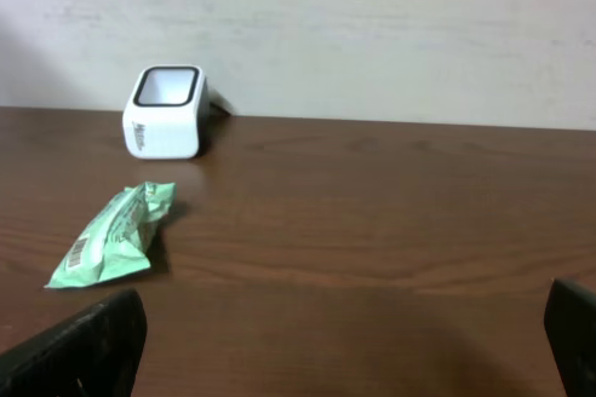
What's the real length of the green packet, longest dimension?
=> 10.4 centimeters
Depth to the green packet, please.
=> 29.8 centimeters
